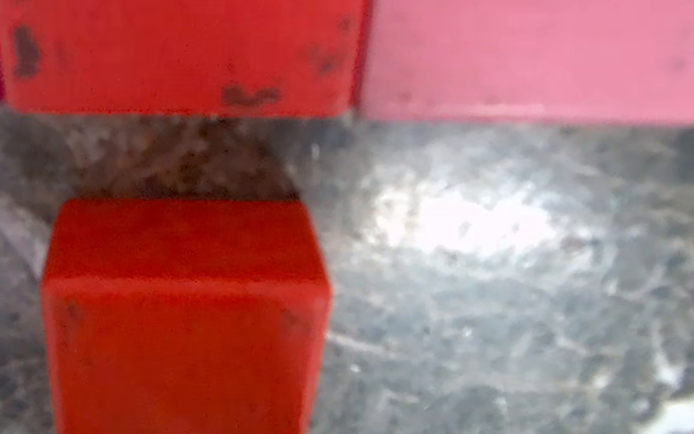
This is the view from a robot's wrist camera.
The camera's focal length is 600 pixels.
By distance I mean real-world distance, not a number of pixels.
1. Next, the distance between the point at (454, 353) and the point at (668, 212). Answer in a sentence.
I'd say 3 cm.
2. Next, the distance between the point at (294, 153) and the point at (633, 203). Answer in a sentence.
I'd say 4 cm.
3. Next, the distance between the point at (572, 129) and the point at (71, 166). Answer in a sentence.
I'd say 6 cm.
4. Please report the distance between the lens and the point at (514, 140). Answer in a sentence.
The camera is 7 cm from the point at (514, 140).
5. I'd like the distance from the camera to the point at (633, 203). Tell me briefly.
8 cm.
6. What's the distance from my viewpoint to the point at (294, 153)? Answer in a sentence.
It's roughly 7 cm from the lens.
